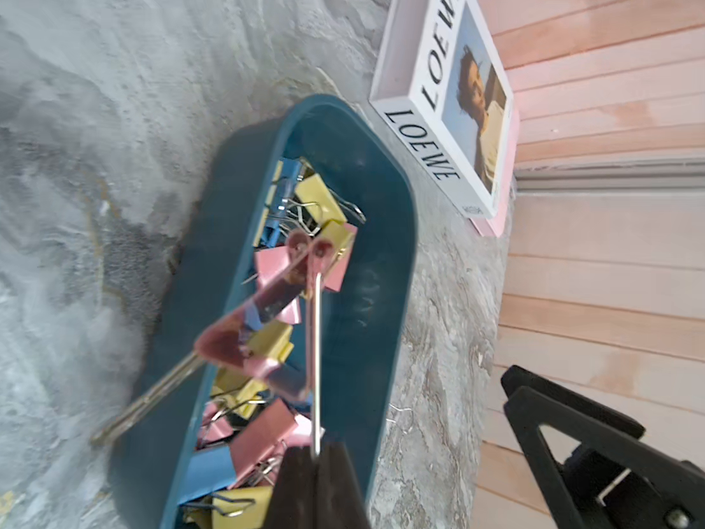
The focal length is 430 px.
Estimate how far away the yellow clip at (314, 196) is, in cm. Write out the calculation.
Real span ≈ 3.4 cm
Endpoints: (303, 179), (330, 221)
Span in pixels = √((330 − 303)² + (221 − 179)²) = 50 px
Distance from the camera = focal length × real span / span in pixels = 430 × 3.4 / 50 = 29.2 cm
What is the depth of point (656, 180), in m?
0.692
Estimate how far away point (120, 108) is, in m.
0.209
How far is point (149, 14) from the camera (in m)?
0.218
